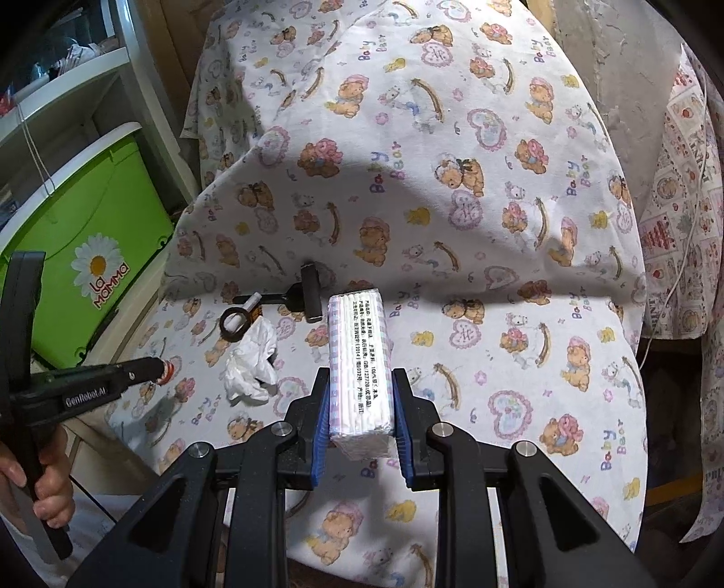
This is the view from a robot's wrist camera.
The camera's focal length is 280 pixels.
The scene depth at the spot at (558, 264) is 19.2 cm.
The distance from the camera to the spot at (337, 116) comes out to 16.9 cm.
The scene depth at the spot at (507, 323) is 20.8 cm.
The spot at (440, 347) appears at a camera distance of 21.1 cm.
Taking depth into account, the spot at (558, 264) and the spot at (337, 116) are 21.4 cm apart.
